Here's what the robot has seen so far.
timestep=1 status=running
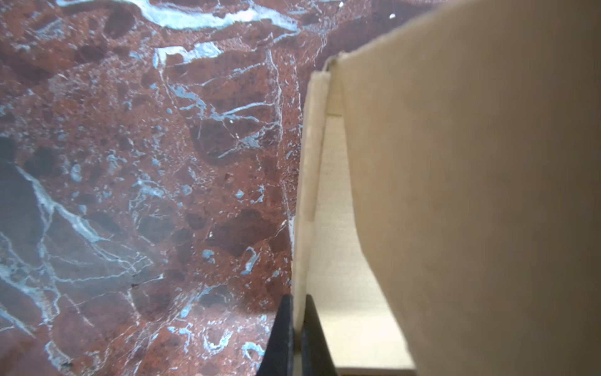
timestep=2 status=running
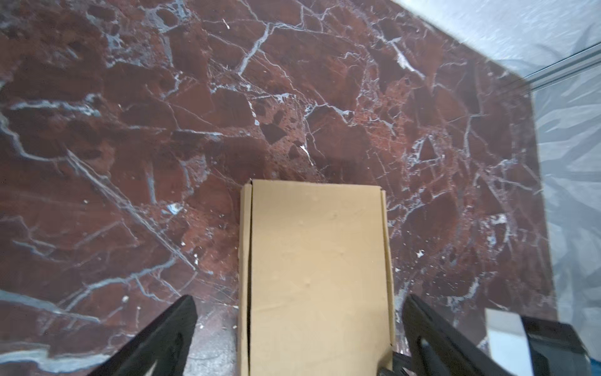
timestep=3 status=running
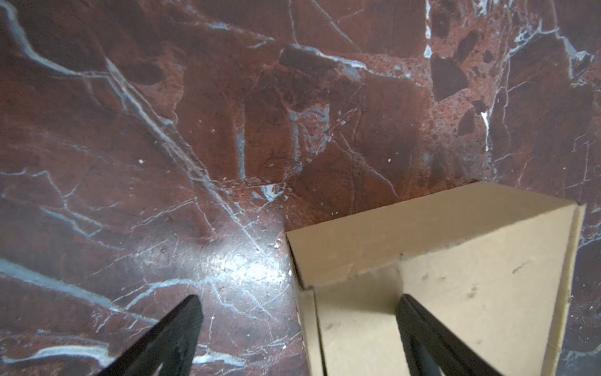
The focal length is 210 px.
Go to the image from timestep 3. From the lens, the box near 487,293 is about 107 millimetres away.
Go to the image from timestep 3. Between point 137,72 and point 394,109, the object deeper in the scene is point 394,109.
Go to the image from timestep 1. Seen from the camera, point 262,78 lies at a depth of 121 millimetres.
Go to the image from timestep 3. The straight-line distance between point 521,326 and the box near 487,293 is 45 millimetres.
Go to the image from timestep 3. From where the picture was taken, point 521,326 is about 123 millimetres away.
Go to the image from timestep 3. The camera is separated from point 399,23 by 118 millimetres.
